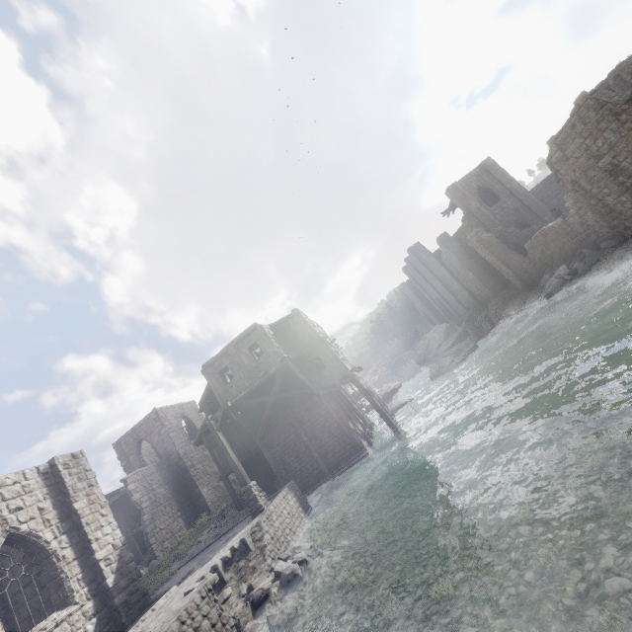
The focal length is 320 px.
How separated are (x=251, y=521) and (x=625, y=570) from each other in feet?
41.2

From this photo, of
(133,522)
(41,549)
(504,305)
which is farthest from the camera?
(133,522)

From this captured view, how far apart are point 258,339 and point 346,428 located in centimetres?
759

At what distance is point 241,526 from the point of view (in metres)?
13.9

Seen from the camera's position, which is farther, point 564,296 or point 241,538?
point 564,296

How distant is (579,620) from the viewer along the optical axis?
375 centimetres

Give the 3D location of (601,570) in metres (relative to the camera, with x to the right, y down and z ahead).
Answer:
(3.71, 3.30, 4.11)

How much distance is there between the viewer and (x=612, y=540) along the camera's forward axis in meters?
4.38

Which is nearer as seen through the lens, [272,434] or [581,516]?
[581,516]

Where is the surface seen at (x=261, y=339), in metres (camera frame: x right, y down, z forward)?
(-3.36, 1.42, 19.36)

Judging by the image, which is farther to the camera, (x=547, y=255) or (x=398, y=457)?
(x=547, y=255)

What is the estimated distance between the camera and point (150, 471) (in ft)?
87.8

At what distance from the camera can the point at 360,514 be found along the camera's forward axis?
11.1 meters

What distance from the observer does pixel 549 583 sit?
4.41 meters

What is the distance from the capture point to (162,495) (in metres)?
26.2

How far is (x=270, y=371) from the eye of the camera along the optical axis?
18641 millimetres

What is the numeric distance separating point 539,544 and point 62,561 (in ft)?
47.3

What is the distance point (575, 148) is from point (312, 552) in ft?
76.1

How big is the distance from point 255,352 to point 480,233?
2391cm

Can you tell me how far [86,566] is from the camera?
11391 millimetres

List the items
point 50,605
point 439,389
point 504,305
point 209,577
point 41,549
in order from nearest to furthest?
point 209,577, point 41,549, point 50,605, point 439,389, point 504,305

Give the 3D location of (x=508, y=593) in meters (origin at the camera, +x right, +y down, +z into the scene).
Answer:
(2.83, 4.10, 4.66)

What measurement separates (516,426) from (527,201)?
34.1 meters
